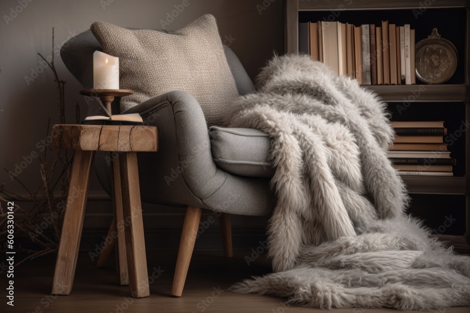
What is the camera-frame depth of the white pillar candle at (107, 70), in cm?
286.7
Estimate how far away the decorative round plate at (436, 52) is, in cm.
341.5
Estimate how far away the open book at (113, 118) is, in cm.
280.9
